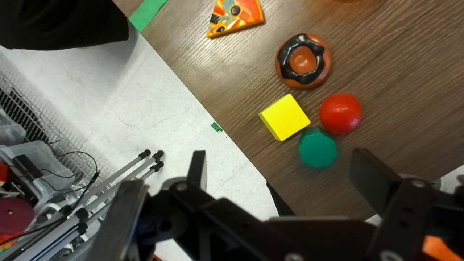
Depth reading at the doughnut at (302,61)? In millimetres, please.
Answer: 283
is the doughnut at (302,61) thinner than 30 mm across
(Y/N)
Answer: N
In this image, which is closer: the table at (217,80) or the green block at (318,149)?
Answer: green block
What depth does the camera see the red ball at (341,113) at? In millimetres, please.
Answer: 274
